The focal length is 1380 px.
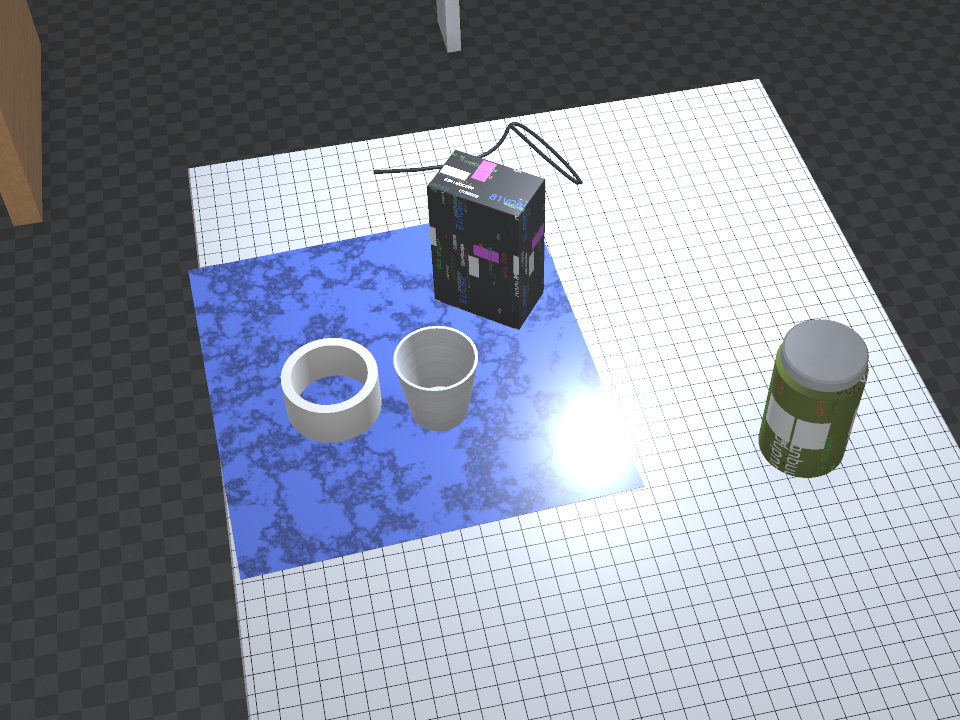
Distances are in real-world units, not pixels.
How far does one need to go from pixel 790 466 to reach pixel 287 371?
495 mm

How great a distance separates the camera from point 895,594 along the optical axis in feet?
4.059

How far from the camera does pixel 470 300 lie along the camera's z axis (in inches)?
57.10

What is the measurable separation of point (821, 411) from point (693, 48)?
2.149 meters

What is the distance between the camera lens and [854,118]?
3056mm

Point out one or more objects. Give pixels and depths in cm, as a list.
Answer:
- jar (813,398): 122.4 cm

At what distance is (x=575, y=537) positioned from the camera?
50.55 inches

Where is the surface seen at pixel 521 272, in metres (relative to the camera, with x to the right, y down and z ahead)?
(0.042, -0.088, 1.388)

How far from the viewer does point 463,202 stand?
1.344 m

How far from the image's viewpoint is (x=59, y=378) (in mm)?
2628

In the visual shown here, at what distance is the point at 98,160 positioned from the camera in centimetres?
302.6

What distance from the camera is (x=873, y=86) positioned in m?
3.125

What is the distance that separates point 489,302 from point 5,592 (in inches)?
50.69

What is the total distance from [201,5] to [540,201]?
2.265m

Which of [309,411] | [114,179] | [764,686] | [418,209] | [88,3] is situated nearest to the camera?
[764,686]

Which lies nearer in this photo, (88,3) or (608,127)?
(608,127)

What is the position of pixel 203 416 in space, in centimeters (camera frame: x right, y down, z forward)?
(-51.4, 10.5, 256.1)

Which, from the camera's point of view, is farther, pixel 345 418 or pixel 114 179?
pixel 114 179
